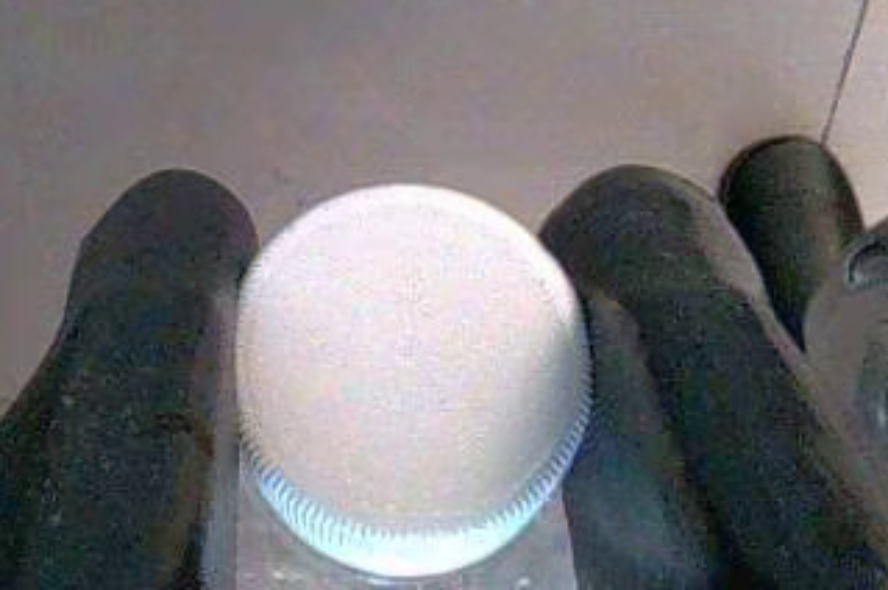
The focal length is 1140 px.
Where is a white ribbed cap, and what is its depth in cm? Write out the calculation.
Position in the image: (413, 354)
Opposite edges: (413, 187), (413, 574)
Size in pixels = 574 - 187 = 387 px
Physical size ~ 2.9 cm
Depth = focal length * physical size / size in pixels = 1140 * 2.9 / 387 = 8.5 cm
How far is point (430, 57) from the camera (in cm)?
64.2
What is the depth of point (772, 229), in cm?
57.3
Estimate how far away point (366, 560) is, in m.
0.084
